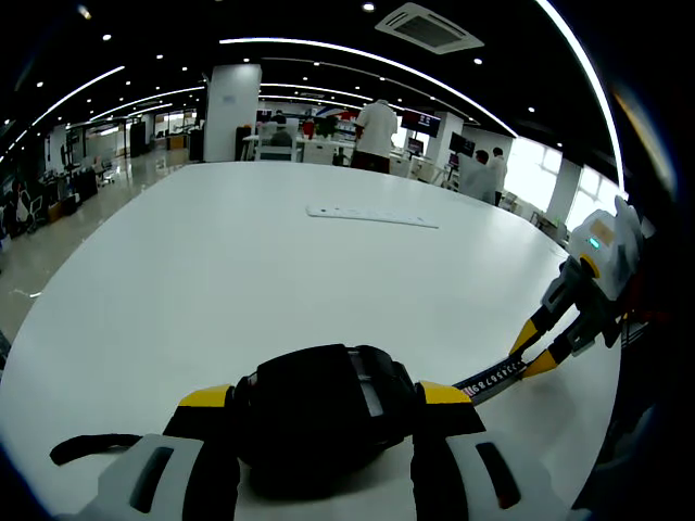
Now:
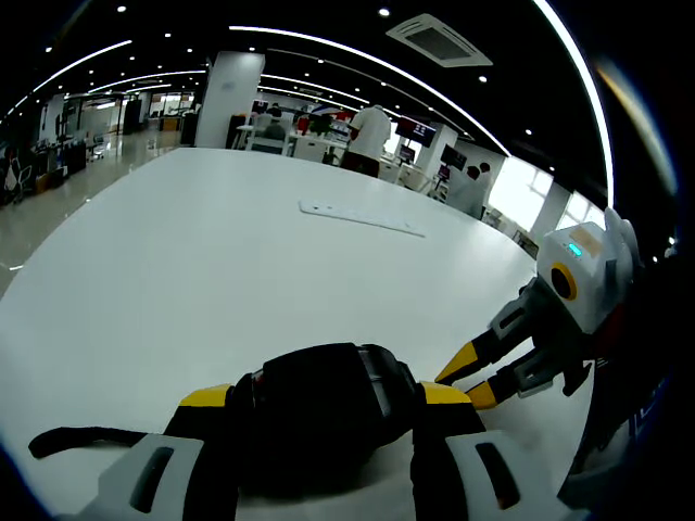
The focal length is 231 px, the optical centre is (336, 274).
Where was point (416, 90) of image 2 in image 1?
[415, 81]
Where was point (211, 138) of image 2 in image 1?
[219, 152]
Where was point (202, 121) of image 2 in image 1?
[208, 135]
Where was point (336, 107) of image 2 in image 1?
[339, 108]
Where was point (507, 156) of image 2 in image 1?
[515, 137]
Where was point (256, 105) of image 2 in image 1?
[260, 115]
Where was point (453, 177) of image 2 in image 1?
[463, 164]
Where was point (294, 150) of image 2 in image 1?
[303, 155]
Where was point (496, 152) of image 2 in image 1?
[504, 134]
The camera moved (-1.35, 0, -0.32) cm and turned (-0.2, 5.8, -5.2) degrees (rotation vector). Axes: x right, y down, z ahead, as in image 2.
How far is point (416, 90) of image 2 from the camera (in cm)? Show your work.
In image 1: (415, 81)
Lens distortion: too large to triangulate
Estimated depth ≈ 364.8 cm
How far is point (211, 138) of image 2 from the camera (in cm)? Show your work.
In image 1: (219, 152)
Lens distortion: too large to triangulate
Estimated depth ≈ 388.1 cm
